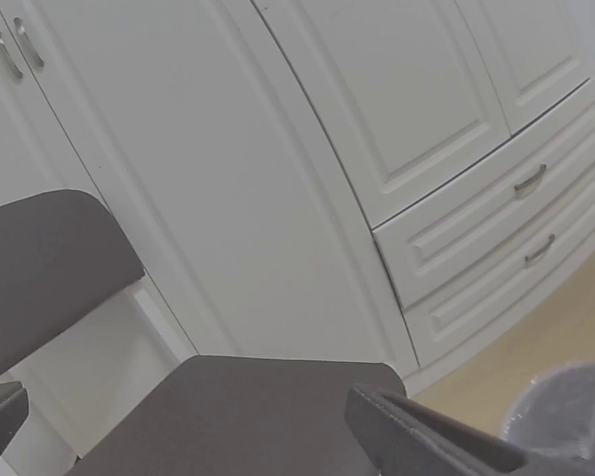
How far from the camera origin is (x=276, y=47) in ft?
1.86

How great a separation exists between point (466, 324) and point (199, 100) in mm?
751

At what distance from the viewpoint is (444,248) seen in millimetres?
734

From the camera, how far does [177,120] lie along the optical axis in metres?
0.55

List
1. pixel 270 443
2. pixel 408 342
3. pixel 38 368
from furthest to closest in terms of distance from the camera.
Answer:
pixel 408 342 → pixel 38 368 → pixel 270 443

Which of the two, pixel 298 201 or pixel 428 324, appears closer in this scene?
pixel 298 201

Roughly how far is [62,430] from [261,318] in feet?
1.69

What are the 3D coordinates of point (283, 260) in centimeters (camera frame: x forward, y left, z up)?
(65.6, 2.4, -4.1)

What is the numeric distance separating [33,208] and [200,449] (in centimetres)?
40.5

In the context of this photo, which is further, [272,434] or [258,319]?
[258,319]

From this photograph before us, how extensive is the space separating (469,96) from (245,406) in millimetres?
700

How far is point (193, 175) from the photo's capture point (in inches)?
22.61

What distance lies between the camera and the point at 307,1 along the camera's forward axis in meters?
0.56

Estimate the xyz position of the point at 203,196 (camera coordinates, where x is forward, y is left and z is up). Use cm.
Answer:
(58.8, 15.8, 7.2)

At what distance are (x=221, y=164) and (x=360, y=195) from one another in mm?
261

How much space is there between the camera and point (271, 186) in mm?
618

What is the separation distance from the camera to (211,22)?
524mm

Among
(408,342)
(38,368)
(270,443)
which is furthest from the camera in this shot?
(408,342)

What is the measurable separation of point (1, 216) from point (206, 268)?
0.36 meters

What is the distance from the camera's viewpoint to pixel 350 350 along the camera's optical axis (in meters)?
0.75

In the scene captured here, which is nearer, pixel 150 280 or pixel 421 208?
pixel 150 280

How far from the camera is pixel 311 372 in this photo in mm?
423

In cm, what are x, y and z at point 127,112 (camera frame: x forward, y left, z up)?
(51.7, 27.4, 21.2)
